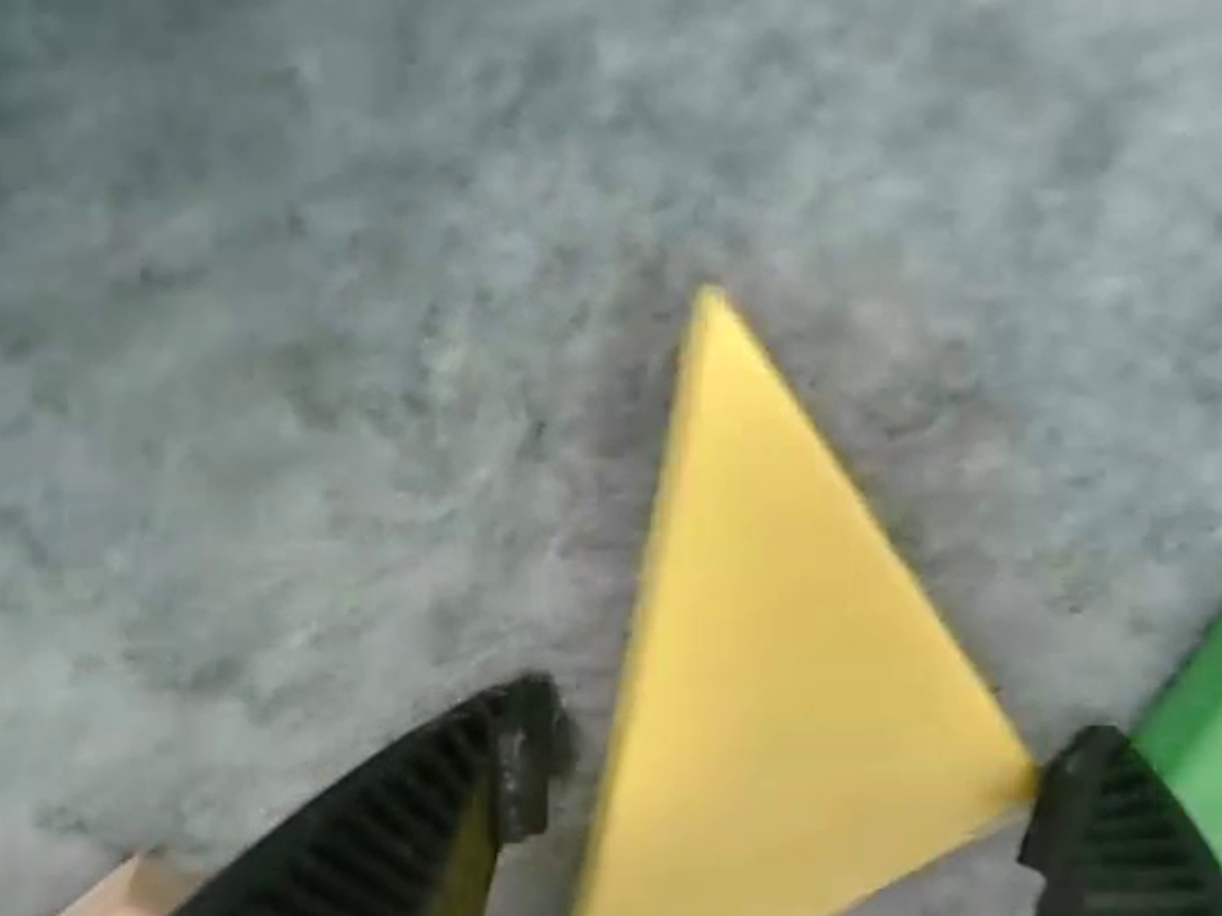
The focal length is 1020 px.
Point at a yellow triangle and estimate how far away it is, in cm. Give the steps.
Position in the image: (810, 742)
Edge pixels: (625, 669), (1023, 748)
Size in pixels = √((1023 − 625)² + (748 − 669)²) = 406 px
Actual size ≈ 4.5 cm
Distance from the camera = focal length × actual size ÷ size in pixels = 1020 × 4.5 ÷ 406 = 11.3 cm
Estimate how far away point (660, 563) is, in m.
0.10
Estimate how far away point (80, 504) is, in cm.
10.1
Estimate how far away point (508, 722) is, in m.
0.11
